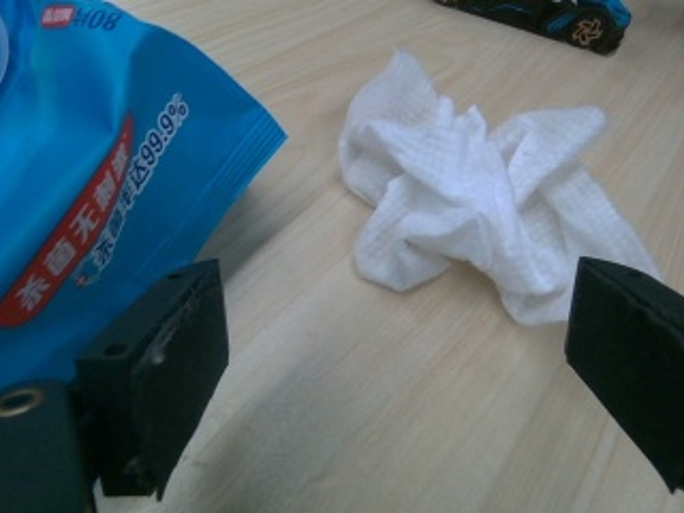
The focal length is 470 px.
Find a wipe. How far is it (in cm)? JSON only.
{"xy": [486, 197], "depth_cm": 15.1}
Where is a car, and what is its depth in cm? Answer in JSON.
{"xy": [586, 24], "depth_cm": 28.4}
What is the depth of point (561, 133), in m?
0.19
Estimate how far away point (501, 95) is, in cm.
24.9
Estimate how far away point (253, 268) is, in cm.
16.1
